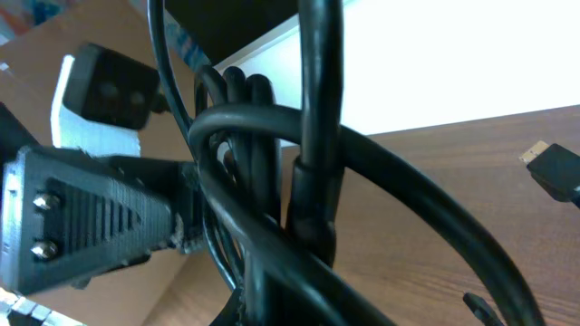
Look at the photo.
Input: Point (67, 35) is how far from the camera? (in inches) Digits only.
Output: 30.9
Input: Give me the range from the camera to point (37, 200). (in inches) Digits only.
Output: 4.9
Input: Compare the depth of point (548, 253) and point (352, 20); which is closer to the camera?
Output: point (548, 253)
